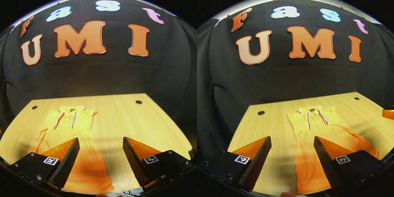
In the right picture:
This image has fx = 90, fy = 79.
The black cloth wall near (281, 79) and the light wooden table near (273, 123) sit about 40.5 cm from each other.
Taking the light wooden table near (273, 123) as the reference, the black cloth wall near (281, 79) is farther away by 19.6 cm.
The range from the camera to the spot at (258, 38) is 49.4 cm.
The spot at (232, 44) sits 47.5 cm from the camera.
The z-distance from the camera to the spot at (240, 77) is 63.2 cm.
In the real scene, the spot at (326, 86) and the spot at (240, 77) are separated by 78.9 cm, point to point.
